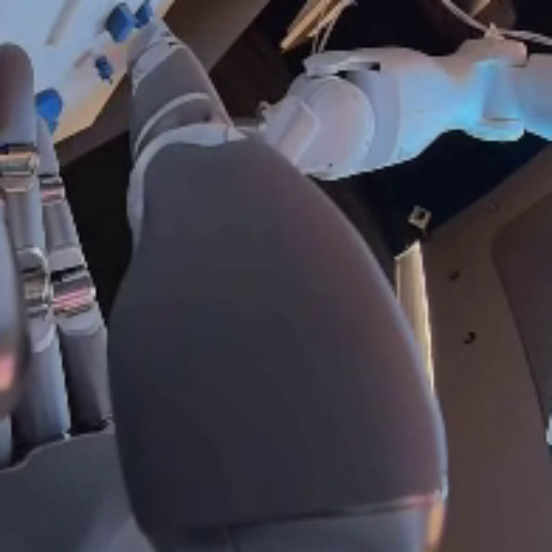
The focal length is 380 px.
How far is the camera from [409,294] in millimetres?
2974

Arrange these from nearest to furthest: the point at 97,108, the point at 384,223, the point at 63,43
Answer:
the point at 63,43
the point at 97,108
the point at 384,223

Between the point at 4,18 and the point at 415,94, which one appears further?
the point at 415,94

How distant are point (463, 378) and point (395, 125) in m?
2.152

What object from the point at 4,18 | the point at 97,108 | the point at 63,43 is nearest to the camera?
the point at 4,18

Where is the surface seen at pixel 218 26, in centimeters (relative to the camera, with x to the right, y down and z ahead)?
(-8.0, -33.4, 57.8)

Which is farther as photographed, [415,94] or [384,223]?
[384,223]

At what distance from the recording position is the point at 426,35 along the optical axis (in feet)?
7.109

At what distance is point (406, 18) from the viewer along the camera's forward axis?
2165 mm

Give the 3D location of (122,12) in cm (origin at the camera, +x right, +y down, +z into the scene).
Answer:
(-11.0, -16.5, 24.6)

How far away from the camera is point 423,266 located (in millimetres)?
3031

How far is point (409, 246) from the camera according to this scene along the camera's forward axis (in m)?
3.227

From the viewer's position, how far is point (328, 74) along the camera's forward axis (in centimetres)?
37.6

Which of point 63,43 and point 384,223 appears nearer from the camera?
point 63,43

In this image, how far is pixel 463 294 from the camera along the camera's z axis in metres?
2.564

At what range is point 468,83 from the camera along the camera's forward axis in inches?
18.56

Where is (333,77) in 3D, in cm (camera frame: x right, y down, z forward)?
(6.7, -15.9, 37.7)

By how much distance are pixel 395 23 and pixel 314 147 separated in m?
2.277

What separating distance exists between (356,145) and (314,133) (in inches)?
2.05

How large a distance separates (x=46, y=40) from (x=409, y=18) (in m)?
2.472

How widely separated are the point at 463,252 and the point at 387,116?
8.825 feet

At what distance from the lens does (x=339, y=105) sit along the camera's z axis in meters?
0.372

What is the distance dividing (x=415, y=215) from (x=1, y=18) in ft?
10.506
